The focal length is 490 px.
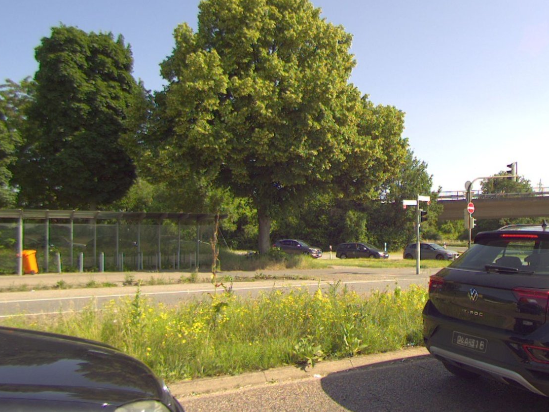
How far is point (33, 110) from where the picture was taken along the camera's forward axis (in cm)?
2944

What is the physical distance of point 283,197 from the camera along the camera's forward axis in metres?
26.1

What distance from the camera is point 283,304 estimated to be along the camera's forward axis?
593 centimetres

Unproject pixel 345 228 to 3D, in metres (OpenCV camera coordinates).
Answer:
(7.80, 2.40, 52.38)

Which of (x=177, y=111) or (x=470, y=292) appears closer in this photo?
(x=470, y=292)

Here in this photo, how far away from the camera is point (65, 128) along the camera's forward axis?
2792cm

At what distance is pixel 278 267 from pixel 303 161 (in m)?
5.08

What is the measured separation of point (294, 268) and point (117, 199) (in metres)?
15.9

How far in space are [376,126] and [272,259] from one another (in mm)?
8229

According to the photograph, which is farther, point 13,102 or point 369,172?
point 13,102

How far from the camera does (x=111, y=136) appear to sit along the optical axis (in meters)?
28.7

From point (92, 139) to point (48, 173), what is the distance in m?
3.13

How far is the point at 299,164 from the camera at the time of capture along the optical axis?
71.4 feet

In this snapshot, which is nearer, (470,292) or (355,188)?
(470,292)

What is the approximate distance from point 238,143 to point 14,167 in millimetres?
14511

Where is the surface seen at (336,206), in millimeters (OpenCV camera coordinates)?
(7098, 121, 54415)

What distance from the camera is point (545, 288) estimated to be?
337cm

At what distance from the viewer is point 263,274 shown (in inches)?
798

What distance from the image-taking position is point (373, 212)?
5253 centimetres

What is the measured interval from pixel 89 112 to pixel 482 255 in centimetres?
3111

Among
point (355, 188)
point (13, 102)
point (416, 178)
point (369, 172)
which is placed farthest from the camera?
point (416, 178)

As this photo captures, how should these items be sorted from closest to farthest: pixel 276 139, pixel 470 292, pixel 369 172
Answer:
pixel 470 292
pixel 276 139
pixel 369 172

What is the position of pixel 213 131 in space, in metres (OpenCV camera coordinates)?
(-2.57, -3.15, 22.02)
